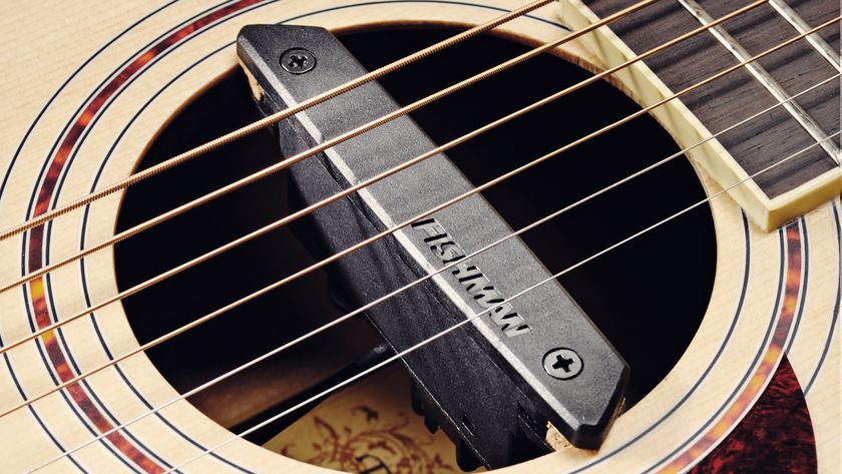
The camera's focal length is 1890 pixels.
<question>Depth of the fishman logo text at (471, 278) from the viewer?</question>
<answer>About 29.4 cm</answer>
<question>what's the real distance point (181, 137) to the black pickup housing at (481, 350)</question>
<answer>About 7.9 cm</answer>
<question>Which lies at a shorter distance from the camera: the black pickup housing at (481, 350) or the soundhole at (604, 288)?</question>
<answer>The black pickup housing</answer>
